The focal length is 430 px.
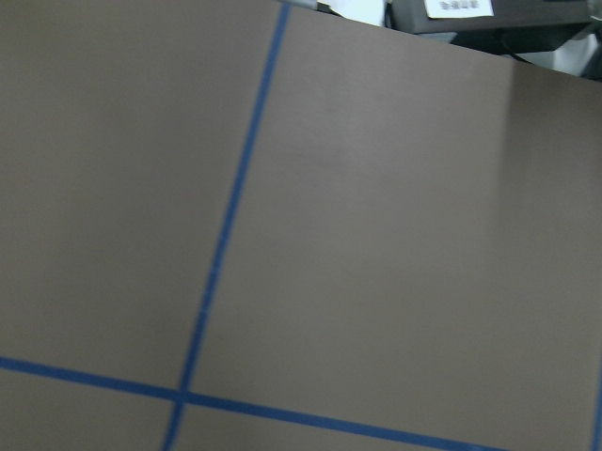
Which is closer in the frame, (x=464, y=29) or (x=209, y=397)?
(x=209, y=397)

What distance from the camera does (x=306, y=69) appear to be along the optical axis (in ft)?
1.448

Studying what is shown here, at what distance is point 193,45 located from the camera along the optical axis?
1.420ft

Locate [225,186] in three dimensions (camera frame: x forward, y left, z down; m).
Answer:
(0.417, 0.074, -0.036)

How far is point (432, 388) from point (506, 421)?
80mm

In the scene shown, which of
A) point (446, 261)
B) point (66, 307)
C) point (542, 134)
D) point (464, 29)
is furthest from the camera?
point (464, 29)

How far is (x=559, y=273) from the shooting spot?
1.444ft

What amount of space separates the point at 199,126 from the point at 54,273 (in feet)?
0.620

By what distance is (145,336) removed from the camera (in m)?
0.391

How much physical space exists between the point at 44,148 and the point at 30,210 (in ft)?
0.194

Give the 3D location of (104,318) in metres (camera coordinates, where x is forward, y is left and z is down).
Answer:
(0.389, 0.176, 0.084)

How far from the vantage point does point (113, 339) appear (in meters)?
0.387

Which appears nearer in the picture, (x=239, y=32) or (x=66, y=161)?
(x=66, y=161)

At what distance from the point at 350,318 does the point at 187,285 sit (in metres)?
0.156

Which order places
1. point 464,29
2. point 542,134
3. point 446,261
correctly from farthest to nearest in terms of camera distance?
point 464,29 → point 542,134 → point 446,261

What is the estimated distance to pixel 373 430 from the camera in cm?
40.1

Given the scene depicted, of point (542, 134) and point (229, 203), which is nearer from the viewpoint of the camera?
point (229, 203)

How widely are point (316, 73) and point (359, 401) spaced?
323mm

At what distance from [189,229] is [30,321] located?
0.158 m

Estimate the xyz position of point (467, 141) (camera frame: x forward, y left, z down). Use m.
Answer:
(0.449, -0.171, -0.086)

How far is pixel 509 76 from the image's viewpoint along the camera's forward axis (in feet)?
1.521

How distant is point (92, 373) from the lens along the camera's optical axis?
38.1 centimetres

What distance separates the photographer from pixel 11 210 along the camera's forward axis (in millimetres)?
392
